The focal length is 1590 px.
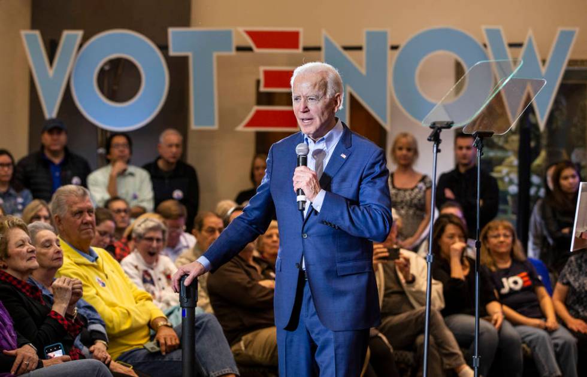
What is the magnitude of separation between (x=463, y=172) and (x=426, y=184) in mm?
507

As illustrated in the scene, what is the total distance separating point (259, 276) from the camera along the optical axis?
896 centimetres

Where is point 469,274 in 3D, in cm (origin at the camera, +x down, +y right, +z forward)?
(54, 109, 991)

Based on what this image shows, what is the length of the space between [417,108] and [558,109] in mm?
1383

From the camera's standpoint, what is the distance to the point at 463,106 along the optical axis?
7102mm

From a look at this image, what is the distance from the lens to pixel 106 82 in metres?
14.0

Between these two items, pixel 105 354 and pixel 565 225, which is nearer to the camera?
pixel 105 354

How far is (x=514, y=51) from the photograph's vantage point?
13.9m

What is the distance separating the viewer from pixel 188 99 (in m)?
14.3

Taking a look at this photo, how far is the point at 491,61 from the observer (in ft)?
22.9

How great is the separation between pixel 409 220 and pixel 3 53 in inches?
166

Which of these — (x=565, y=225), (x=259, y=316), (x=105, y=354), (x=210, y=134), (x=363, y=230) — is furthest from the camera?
(x=210, y=134)

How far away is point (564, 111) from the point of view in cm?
1409

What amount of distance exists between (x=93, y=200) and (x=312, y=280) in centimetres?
768

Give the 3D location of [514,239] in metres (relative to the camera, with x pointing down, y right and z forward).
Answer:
(0.33, 1.44, 10.41)

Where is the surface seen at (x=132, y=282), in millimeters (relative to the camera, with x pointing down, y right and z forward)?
(482, -821, 8125)

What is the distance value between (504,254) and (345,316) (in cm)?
581

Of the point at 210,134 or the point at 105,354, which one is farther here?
the point at 210,134

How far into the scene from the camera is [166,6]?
14180 mm

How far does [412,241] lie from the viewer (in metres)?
12.0

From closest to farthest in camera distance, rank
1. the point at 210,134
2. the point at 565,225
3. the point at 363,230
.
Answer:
the point at 363,230
the point at 565,225
the point at 210,134

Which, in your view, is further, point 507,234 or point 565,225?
point 565,225

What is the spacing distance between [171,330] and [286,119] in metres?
6.34
